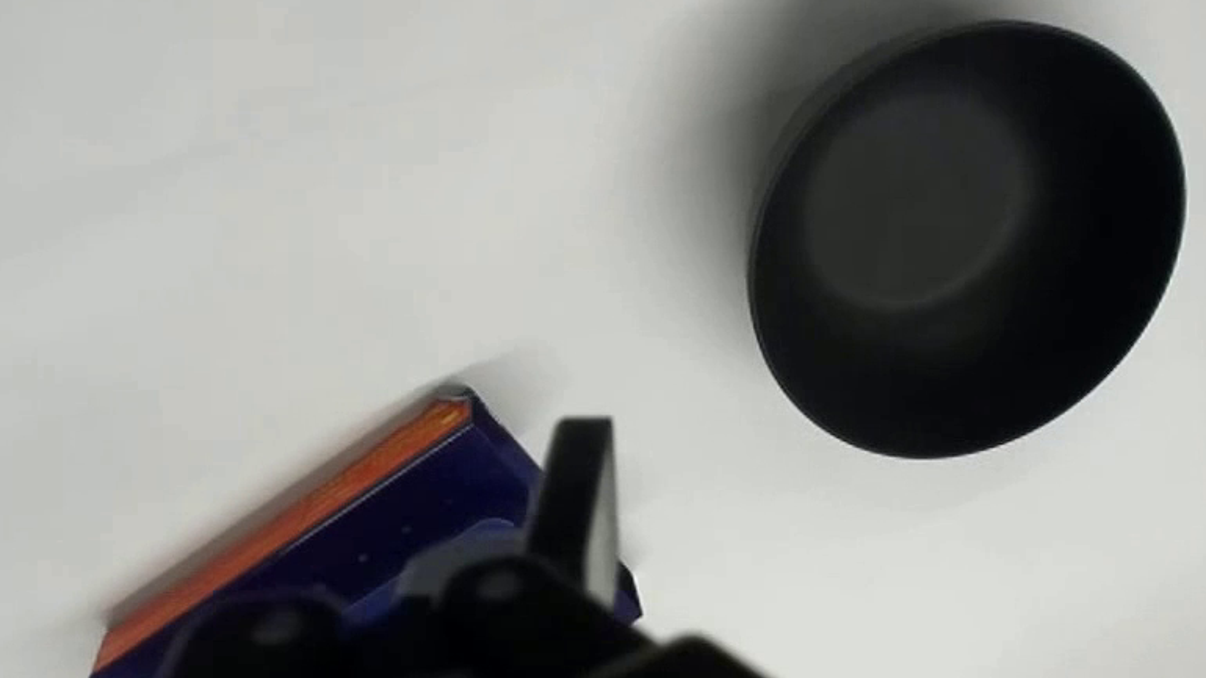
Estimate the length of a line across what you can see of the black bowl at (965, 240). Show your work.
Real span ≈ 15.8 cm
Edge pixels: (908, 40), (1025, 435)
Span in the image = √((1025 - 908)² + (435 - 40)²) = 412 px
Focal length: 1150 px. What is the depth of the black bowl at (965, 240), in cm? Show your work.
Distance = focal length × real span / span in the image = 1150 × 15.8 / 412 = 44.1 cm
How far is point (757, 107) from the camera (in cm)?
42.4
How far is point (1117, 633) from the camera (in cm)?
58.2
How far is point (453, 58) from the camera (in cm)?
39.6
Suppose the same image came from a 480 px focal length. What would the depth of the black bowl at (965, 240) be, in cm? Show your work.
Distance = focal length × real span / span in the image = 480 × 15.8 / 412 = 18.4 cm
